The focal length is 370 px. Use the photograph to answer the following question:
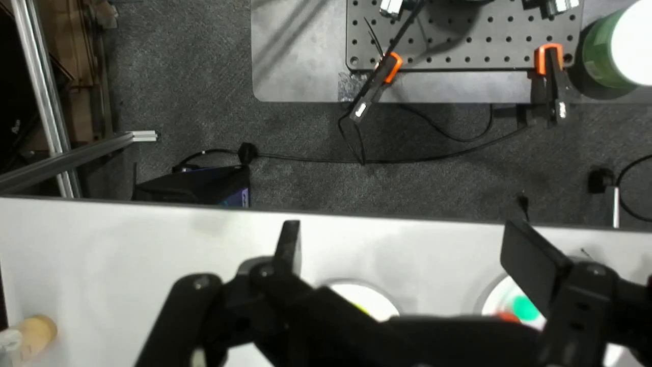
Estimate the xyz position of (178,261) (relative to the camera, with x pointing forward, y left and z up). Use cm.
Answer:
(69.1, 27.6, -14.2)

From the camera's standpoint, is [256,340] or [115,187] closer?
[256,340]

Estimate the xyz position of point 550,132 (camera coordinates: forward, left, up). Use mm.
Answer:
(1276, -761, 177)

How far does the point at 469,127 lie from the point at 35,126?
168.0 centimetres

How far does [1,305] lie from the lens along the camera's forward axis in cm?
81.2

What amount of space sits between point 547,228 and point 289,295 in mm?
625

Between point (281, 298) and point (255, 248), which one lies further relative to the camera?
point (255, 248)

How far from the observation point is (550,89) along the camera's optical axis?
487 mm

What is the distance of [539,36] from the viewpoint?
0.488 metres

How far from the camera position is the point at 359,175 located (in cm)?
141.7

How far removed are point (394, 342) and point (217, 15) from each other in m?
1.494

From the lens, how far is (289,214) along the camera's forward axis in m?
0.653

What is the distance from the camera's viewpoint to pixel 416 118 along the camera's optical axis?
133.2cm

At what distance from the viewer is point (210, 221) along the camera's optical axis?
2.196 feet

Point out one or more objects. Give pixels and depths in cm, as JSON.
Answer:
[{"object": "bowl", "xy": [377, 302], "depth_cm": 63.1}]

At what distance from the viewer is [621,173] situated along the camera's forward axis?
4.133 feet

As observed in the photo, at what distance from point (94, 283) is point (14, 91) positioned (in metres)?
1.154
